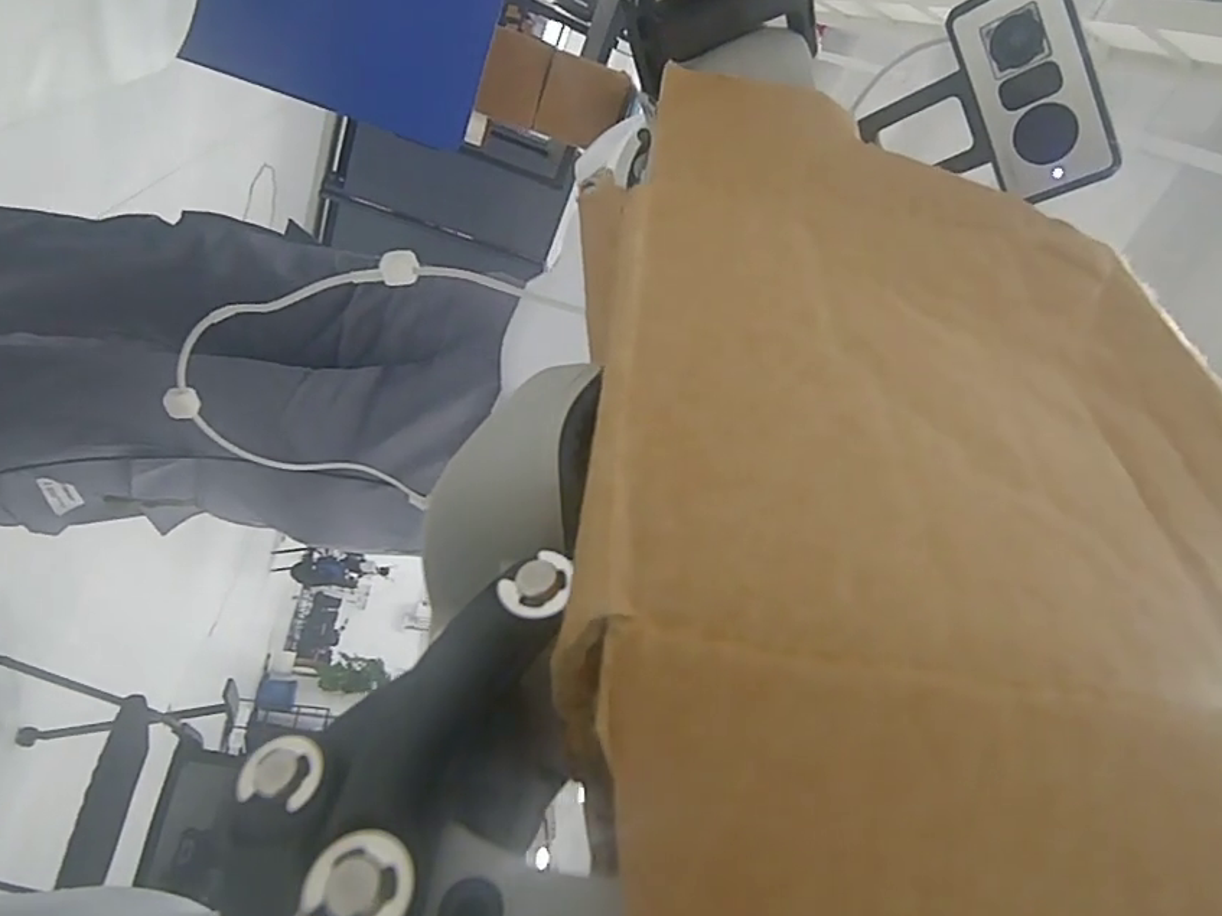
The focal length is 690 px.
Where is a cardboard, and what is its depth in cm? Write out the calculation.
Pixel: (554, 94)
Edge pixels: (539, 131), (567, 54)
Span in pixels = sqrt((567 - 539)**2 + (131 - 54)**2) = 82 px
Actual span ~ 7.7 cm
Distance from the camera = focal length * actual span / span in pixels = 690 * 7.7 / 82 = 64.8 cm
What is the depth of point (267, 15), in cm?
47.0
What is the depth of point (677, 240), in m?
0.10
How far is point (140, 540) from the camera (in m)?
2.54
